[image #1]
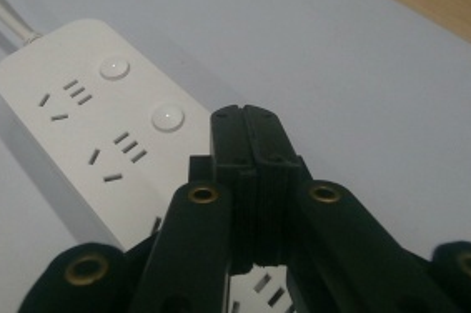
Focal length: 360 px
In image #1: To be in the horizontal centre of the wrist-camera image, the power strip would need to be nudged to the right.
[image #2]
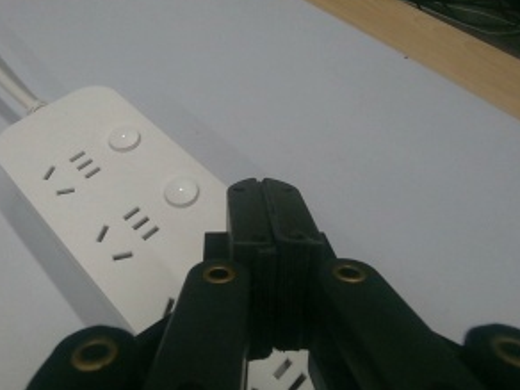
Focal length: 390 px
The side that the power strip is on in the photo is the left.
